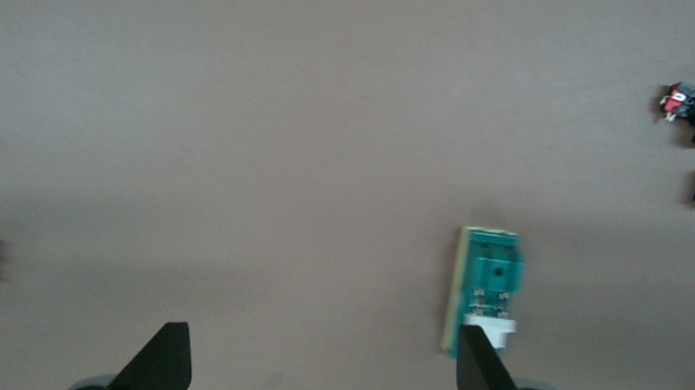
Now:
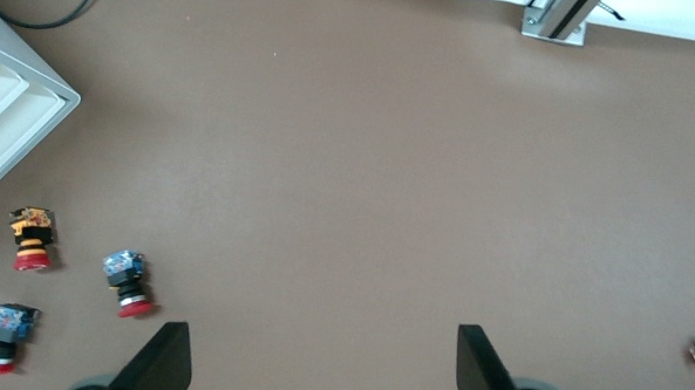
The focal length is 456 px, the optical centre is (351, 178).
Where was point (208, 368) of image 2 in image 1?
[49, 214]
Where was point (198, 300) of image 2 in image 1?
[14, 128]
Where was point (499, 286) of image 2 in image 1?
[423, 54]
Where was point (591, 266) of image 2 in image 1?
[539, 13]
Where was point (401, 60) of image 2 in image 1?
out of view
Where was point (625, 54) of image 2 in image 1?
out of view
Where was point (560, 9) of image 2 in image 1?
out of view
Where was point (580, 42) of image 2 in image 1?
out of view
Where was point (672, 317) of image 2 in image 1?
[638, 67]
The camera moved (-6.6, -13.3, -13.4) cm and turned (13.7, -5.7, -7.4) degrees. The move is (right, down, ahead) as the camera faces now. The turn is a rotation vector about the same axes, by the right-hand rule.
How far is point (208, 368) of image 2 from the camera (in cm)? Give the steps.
Same point in image 1: (49, 214)
Lens distortion: small
Without the rotation = (49, 214) rotated by (-13.7, 5.7, 7.4) degrees = (92, 286)
Disparity in x = 92 - 208 = -116 px
Pixels from centre = 92 - 351 = -259 px
Depth = (focal length * move right - pixels from centre * move ahead) / disparity = (456 * (-6.6) - (-259) * (-13.4)) / (-116) = (-3009.6 - 3470.6) / (-116) = -6480.2 / (-116) = 55.9 cm
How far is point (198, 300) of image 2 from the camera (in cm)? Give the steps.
Same point in image 1: (14, 128)
Lens distortion: small
Without the rotation = (14, 128) rotated by (-13.7, 5.7, 7.4) degrees = (83, 200)
Disparity in x = 83 - 198 = -115 px
Pixels from centre = 83 - 351 = -268 px
Depth = (focal length * move right - pixels from centre * move ahead) / disparity = (456 * (-6.6) - (-268) * (-13.4)) / (-115) = (-3009.6 - 3591.2) / (-115) = -6600.8 / (-115) = 57.4 cm
